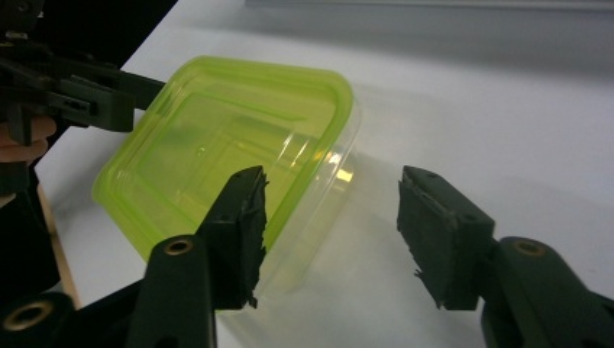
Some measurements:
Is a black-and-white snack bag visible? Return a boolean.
False
For my depth test, please say which of the spot at (374, 138) and the spot at (535, 206) is the farther object.
The spot at (374, 138).
i need the depth for the spot at (96, 212)
No need to be exact.
29 centimeters.
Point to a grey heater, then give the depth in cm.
I can't tell, because I don't see any grey heater.
